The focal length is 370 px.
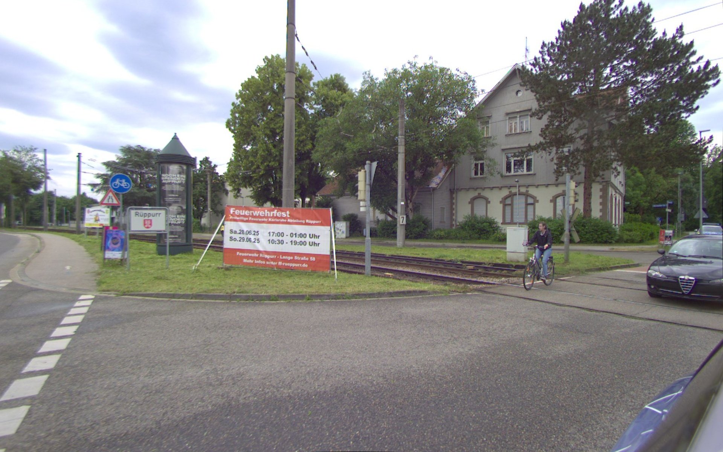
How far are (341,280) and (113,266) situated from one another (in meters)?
6.97

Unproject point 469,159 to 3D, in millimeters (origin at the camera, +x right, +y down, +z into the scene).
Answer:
(10823, -5719, 35994)

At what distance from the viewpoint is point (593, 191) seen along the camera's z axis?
97.5 ft

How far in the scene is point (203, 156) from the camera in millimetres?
60616

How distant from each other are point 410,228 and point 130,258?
23.7 metres

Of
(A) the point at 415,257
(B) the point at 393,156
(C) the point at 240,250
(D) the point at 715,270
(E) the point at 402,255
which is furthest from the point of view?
(B) the point at 393,156

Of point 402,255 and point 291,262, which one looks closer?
point 291,262

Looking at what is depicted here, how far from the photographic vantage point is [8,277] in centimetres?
949

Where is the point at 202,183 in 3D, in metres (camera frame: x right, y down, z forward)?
(-23.73, -5.71, 57.66)

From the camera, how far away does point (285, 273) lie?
10432 mm

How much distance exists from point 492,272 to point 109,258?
13.4m

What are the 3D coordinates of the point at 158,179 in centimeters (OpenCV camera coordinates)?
(-876, -180, 1650)

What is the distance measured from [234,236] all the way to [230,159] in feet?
135

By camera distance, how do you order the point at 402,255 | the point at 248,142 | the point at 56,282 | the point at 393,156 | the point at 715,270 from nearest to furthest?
1. the point at 715,270
2. the point at 56,282
3. the point at 402,255
4. the point at 393,156
5. the point at 248,142

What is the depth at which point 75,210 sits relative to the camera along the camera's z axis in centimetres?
4032

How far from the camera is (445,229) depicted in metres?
32.4

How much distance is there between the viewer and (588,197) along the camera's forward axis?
90.6ft

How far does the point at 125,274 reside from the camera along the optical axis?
373 inches

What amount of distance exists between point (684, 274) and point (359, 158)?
84.8 feet

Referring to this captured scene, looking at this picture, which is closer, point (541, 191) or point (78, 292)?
point (78, 292)

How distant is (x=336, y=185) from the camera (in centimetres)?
4321

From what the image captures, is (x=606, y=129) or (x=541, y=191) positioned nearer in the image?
(x=606, y=129)

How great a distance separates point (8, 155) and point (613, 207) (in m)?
88.9
